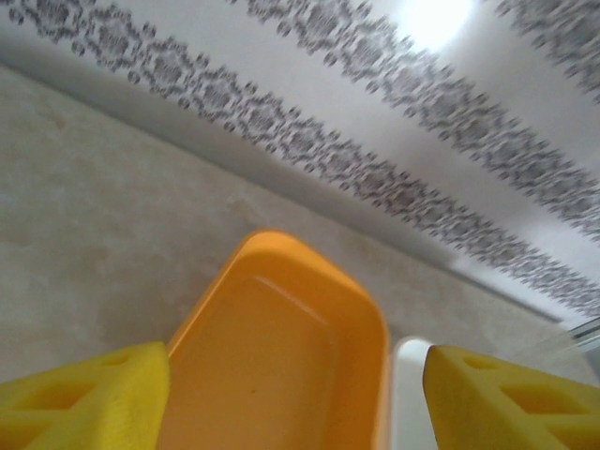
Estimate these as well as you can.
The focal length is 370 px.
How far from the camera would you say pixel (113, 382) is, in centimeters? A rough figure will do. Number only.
7
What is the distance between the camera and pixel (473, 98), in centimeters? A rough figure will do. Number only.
43
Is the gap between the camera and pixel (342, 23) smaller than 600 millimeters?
Yep.
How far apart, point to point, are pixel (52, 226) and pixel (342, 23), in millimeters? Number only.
334
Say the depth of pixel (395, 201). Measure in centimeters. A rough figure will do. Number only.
54
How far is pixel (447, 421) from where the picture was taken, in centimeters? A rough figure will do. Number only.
8
